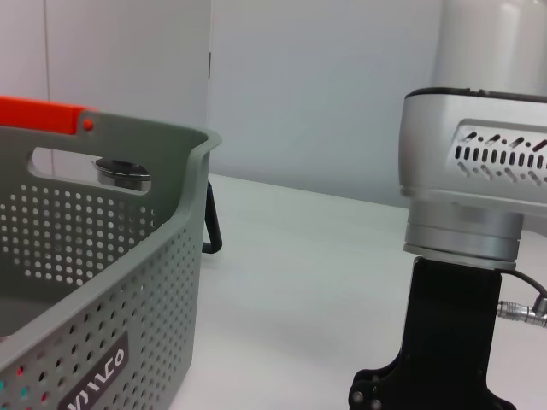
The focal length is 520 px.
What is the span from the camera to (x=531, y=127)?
0.252 meters

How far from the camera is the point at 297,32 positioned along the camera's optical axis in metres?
0.857

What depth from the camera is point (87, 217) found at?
441 millimetres

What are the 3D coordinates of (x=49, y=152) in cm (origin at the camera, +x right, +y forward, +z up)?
(-24.3, 58.3, 6.2)

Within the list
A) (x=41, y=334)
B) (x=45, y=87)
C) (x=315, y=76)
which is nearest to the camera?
(x=41, y=334)

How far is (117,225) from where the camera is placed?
43.6 cm

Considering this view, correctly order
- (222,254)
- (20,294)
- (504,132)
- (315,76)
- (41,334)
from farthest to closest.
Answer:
(315,76) → (222,254) → (20,294) → (504,132) → (41,334)

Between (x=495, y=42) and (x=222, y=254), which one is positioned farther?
(x=222, y=254)

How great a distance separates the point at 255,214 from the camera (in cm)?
75.1

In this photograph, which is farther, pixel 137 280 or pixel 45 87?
pixel 45 87

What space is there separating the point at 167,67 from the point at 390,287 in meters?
0.457

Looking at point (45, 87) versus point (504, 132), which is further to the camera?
point (45, 87)

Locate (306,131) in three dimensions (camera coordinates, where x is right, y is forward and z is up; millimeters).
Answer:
(67, 900, 133)

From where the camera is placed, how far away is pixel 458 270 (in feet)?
0.904

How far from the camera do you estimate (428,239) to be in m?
0.280

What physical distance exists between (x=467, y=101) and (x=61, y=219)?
0.337 meters

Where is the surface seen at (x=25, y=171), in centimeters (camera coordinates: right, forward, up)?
(-20.3, 44.0, 3.1)

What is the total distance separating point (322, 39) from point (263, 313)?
51.9 cm

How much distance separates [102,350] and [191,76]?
0.669 m

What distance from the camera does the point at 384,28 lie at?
2.716 ft

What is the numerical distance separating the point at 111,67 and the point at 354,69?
15.58 inches

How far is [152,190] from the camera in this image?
0.418 meters

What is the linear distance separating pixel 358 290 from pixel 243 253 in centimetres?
14.6
